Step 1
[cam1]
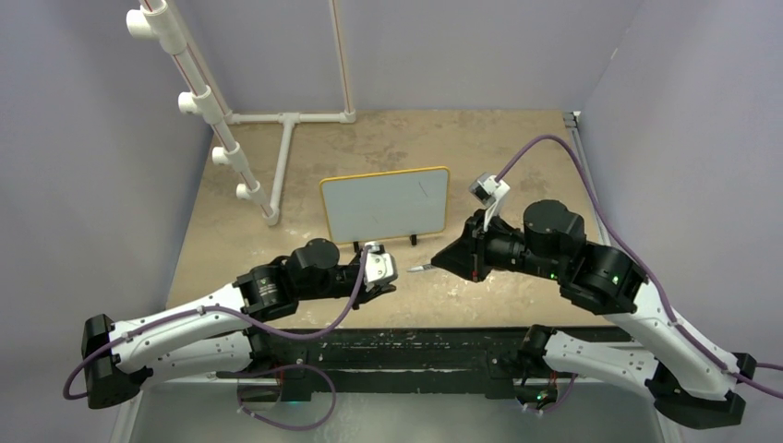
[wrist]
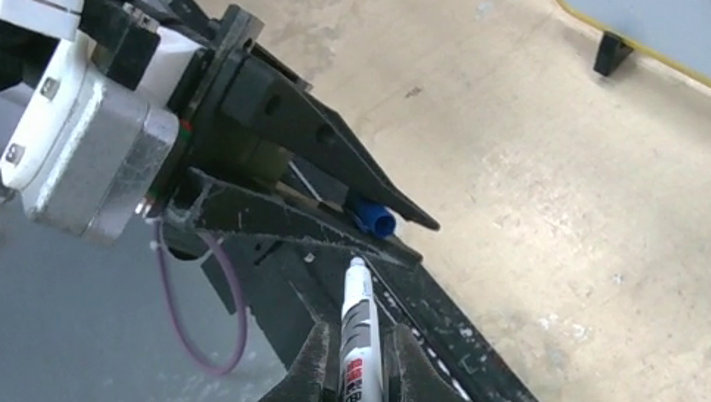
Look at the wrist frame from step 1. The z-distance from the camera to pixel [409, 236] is 20.4 inches.
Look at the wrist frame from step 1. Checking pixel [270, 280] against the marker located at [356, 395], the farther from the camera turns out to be pixel [270, 280].
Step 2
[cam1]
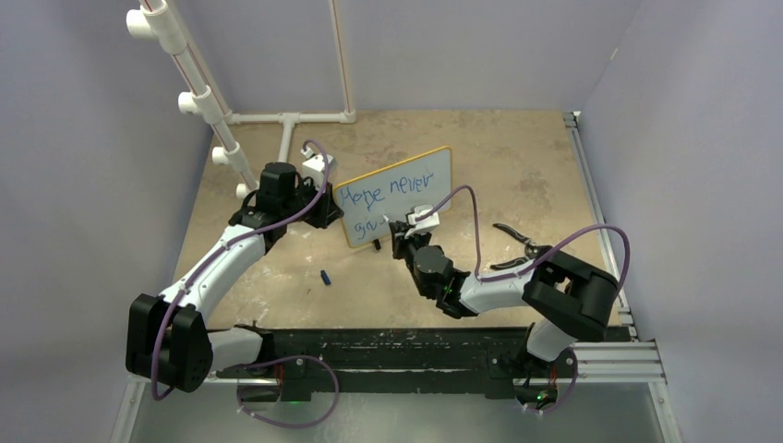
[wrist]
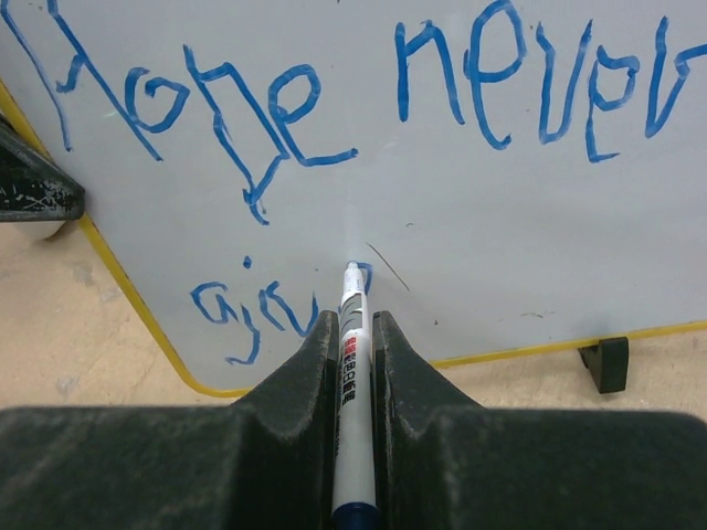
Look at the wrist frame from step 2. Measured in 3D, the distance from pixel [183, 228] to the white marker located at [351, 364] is 4.4 inches.
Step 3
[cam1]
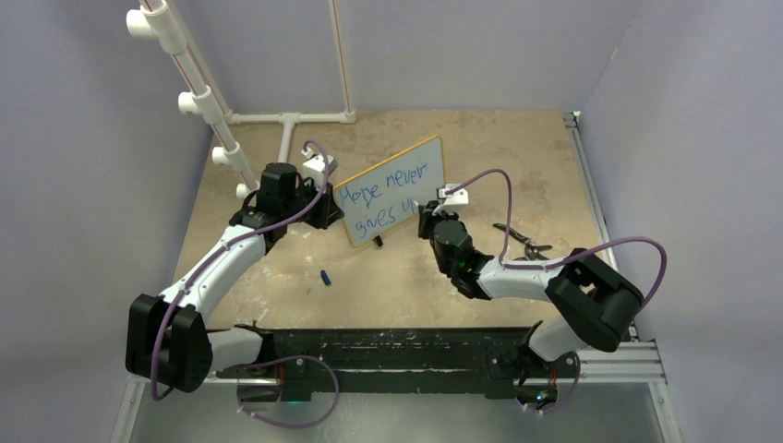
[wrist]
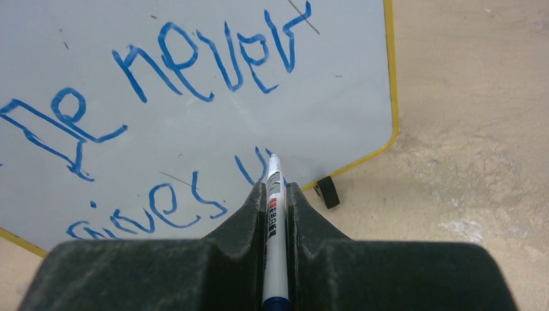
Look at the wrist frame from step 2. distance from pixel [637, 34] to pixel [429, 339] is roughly 5.8 inches
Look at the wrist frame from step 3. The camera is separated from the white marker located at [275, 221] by 4.3 inches.
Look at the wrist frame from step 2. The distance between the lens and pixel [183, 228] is 7.7 inches.
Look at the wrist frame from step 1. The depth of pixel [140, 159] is 6.8 inches.
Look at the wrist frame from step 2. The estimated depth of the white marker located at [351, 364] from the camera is 4.6 inches.
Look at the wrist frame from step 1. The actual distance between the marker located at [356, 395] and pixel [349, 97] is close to 19.3 inches.
